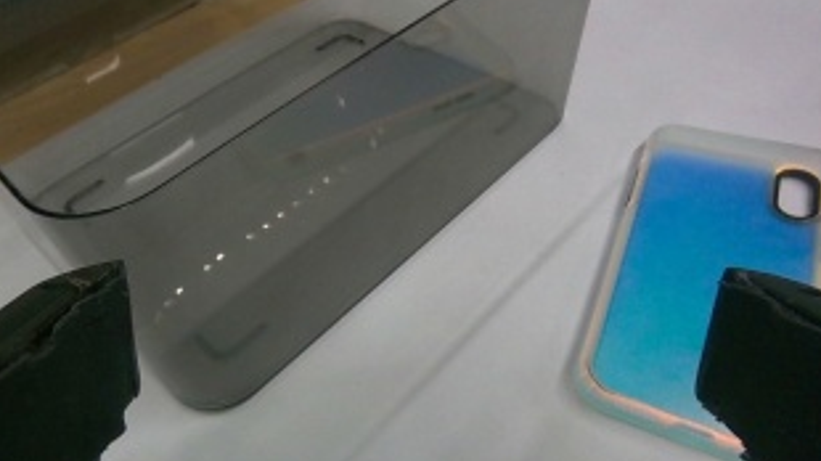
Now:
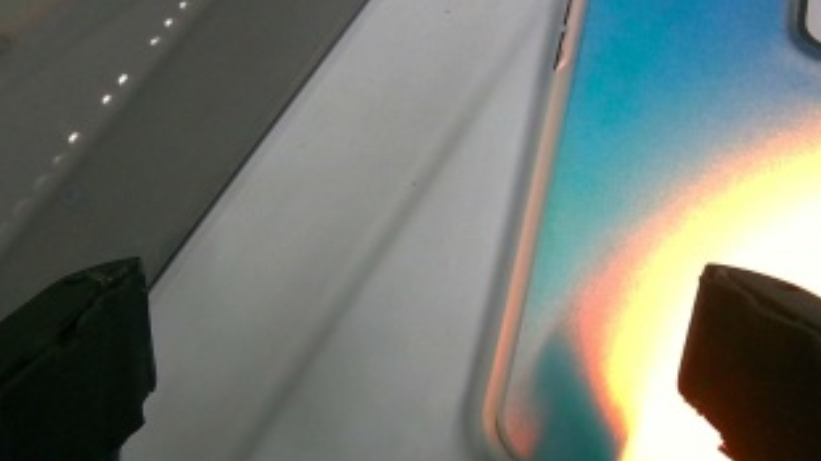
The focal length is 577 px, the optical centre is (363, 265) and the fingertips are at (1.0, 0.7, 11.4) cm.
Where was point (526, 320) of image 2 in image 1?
[607, 323]
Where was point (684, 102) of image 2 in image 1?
[704, 233]
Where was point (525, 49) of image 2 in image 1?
[609, 197]
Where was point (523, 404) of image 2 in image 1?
[604, 362]
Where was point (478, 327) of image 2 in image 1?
[575, 330]
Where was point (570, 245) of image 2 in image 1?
[634, 292]
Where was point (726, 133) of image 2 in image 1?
[729, 252]
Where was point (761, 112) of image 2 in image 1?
[751, 245]
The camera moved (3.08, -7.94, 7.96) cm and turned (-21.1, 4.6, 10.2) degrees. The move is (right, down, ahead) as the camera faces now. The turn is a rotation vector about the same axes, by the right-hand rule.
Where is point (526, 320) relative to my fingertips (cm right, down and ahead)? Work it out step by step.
In image 1: (607, 323)
Lens distortion: small
With the camera's turn undone = (607, 323) rotated by (21.1, -4.6, -10.2) degrees = (551, 67)
Shift in y = 67 - 320 = -253 px
Pixels from centre = 67 - 265 = -198 px
Depth = (focal length * move down - pixels from centre * move ahead) / shift = (577 * (-7.94) - (-198) * 7.96) / (-253) = (-4581.38 - (-1576.08)) / (-253) = -3005.3 / (-253) = 11.9 cm
Right of the camera = (x - centre x) * depth / focal length = (526 - 363) * 11.9 / 577 = 3.4 cm
Down from the camera = (y - centre y) * depth / focal length = (320 - 265) * 11.9 / 577 = 1.1 cm
Offset = (right, down, depth) - fingertips = (3.4, 1.1, 11.9) - (1.0, 0.7, 11.4) = (2.4, 0.4, 0.5) cm
Is that point where the fingertips would close? maybe
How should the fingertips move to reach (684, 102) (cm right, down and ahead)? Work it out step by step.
In image 1: (704, 233)
Lens distortion: small
With the camera's turn undone = (704, 233) rotated by (21.1, -4.6, -10.2) degrees = (647, -51)
Shift in y = -51 - 102 = -153 px
Pixels from centre = -51 - 265 = -316 px
Depth = (focal length * move down - pixels from centre * move ahead) / shift = (577 * (-7.94) - (-316) * 7.96) / (-153) = (-4581.38 - (-2515.36)) / (-153) = -2066.02 / (-153) = 13.5 cm
Right of the camera = (x - centre x) * depth / focal length = (684 - 363) * 13.5 / 577 = 7.5 cm
Down from the camera = (y - centre y) * depth / focal length = (102 - 265) * 13.5 / 577 = -3.8 cm
Offset = (right, down, depth) - fingertips = (7.5, -3.8, 13.5) - (1.0, 0.7, 11.4) = (6.5, -4.5, 2.1) cm
Is that point where the fingertips would close? no
